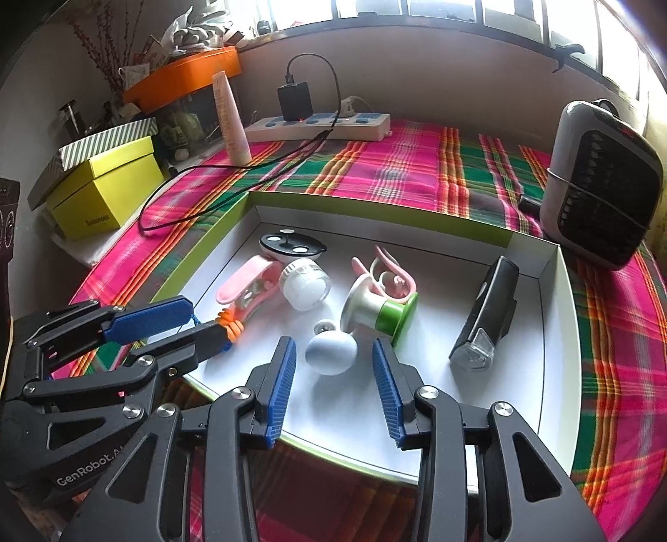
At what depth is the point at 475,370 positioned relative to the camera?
0.364 feet

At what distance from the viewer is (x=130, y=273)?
21.6 centimetres

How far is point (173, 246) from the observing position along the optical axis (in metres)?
0.23

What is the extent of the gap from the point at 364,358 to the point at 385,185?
0.17 metres

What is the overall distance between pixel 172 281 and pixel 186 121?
43.1cm

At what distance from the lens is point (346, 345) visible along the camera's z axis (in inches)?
4.60

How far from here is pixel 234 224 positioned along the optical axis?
0.629 ft

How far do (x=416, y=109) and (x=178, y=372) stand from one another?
0.52m

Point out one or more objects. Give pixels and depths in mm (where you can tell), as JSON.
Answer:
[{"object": "small white jar", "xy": [303, 284], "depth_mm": 141}, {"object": "black bike light", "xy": [488, 313], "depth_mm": 109}, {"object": "pale round knob", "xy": [332, 355], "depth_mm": 117}, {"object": "yellow box", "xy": [104, 188]}]

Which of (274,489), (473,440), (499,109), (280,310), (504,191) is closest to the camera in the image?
(473,440)

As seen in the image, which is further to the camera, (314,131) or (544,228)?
(314,131)

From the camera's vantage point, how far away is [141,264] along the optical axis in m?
0.22

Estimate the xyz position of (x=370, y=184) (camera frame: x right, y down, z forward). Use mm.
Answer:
(39, -95, 243)

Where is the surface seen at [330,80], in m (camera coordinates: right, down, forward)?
(-0.001, -0.398, 0.401)

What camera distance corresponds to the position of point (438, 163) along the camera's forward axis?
26.5 cm

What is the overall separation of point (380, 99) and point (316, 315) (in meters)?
0.46

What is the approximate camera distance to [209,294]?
176mm

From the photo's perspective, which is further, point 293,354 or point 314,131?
point 314,131
